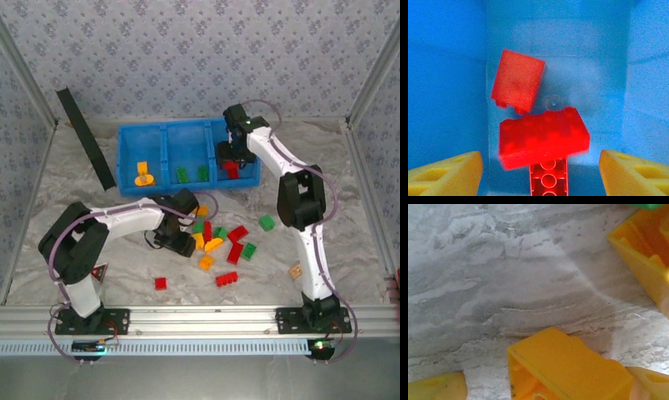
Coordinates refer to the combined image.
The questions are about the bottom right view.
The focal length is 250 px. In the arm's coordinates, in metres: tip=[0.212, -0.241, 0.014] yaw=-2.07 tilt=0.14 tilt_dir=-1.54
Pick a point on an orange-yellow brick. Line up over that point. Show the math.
Orange-yellow brick: at (567, 389)
Spot straight below the gripper: (541, 381)
Error right in the picture ≈ 0.003 m
Error up in the picture ≈ 0.022 m (measured parallel to the ground, though from here the point appears below the landing spot)
Picture right, in the arm's axes = (cos(yaw), sin(yaw)) = (cos(-2.07), sin(-2.07)) = (-0.479, -0.878)
Picture up, in the arm's axes = (-sin(yaw), cos(yaw)) = (0.878, -0.479)
Move = error right × picture right + error up × picture up = 0.003 × (-0.479, -0.878) + 0.022 × (0.878, -0.479) = (0.018, -0.013) m
Goal = tip + move = (0.212, -0.241) + (0.018, -0.013) = (0.230, -0.254) m
Distance to move = √(0.018² + (-0.013)²) = 0.022 m
Already lined up (within 0.02 m)? 0.022 ≥ 0.02, so no
